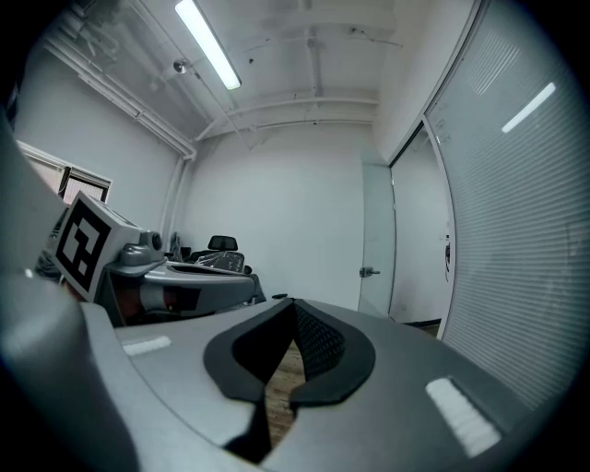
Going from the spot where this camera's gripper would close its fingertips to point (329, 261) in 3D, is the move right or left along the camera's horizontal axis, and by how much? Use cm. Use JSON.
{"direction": "right", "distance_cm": 44.2}

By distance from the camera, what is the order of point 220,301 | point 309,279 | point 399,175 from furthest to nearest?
point 309,279, point 399,175, point 220,301

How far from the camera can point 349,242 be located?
1751mm

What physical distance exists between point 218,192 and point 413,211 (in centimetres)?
277.5

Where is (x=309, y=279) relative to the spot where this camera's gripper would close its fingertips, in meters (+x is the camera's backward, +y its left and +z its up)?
(-1.673, -0.179, -0.563)

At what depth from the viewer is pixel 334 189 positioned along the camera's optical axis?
1.870 m

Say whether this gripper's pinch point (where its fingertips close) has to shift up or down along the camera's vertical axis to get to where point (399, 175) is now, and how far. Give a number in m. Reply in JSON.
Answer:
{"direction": "up", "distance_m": 0.706}

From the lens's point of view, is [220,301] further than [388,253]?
No

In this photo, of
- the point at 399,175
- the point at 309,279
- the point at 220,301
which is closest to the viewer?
the point at 220,301

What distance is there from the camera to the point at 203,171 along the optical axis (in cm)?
234.7

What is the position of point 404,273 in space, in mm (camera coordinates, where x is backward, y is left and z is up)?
(-1173, -1095, -407)

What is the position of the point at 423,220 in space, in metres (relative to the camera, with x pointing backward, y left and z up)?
(-0.926, -1.072, 0.106)

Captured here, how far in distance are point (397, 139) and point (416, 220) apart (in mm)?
931

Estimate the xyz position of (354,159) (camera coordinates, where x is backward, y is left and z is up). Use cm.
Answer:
(-187.3, -88.1, 111.4)

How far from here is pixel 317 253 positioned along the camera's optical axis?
180.5 cm

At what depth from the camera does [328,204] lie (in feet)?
6.097

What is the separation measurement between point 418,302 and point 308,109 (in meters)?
2.835

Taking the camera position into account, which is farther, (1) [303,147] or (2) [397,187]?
(1) [303,147]

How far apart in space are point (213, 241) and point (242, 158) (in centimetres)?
167.0

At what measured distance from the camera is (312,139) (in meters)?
2.031

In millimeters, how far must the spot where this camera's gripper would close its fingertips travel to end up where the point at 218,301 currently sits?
65

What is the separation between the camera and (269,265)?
188.9 cm

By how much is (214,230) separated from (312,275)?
68.15 inches

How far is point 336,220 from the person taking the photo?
1816mm

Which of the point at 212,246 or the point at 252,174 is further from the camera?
the point at 252,174

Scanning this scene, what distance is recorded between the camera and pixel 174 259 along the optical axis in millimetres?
1758

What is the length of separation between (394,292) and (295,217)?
1.554m
